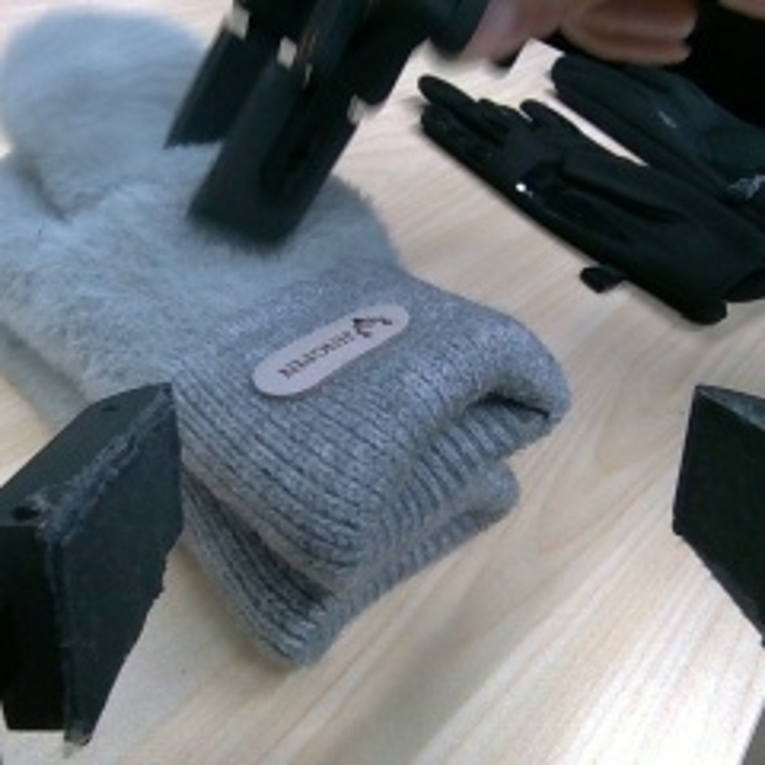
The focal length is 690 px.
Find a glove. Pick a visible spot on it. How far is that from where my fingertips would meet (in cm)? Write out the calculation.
Where the fingertips would meet: pixel (429, 428), depth ≈ 11.4 cm
Glove: pixel (629, 215), depth ≈ 33.4 cm
Forward = object depth - fingertip depth = 33.4 - 11.4 = 22.0 cm
Right of the fingertips ≈ 11.6 cm
Down from the fingertips ≈ -8.9 cm
Straight-line distance = √(forward² + right² + down²) = √(22.0² + 11.6² + (-8.9)²) = 26.4 cm
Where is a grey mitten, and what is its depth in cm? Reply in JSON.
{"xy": [349, 476], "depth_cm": 12.5}
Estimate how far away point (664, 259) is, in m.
0.30
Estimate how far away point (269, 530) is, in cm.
12.9
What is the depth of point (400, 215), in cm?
31.7
